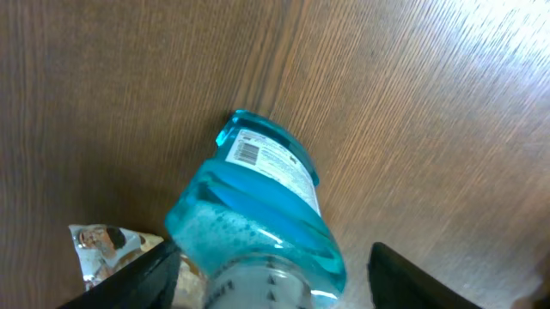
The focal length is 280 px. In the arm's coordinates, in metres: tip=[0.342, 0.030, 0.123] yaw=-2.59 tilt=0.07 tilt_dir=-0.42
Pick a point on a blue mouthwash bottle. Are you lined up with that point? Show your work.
Blue mouthwash bottle: pixel (247, 227)
Going straight down, the gripper lands at: (272, 256)
Offset right in the image ≈ -0.009 m
Offset up in the image ≈ 0.009 m
Image right, in the arm's axes = (cos(yaw), sin(yaw)) = (cos(-2.59), sin(-2.59)) = (-0.852, -0.524)
Image up, in the arm's axes = (-sin(yaw), cos(yaw)) = (0.524, -0.852)
Move = offset right × image right + offset up × image up = -0.009 × (-0.852, -0.524) + 0.009 × (0.524, -0.852) = (0.012, -0.003) m
New position = tip + move = (0.342, 0.030) + (0.012, -0.003) = (0.354, 0.027) m
Length of the move = √(0.012² + (-0.003)²) = 0.012 m
Lined up (within 0.02 m)? 0.012 < 0.02, so yes
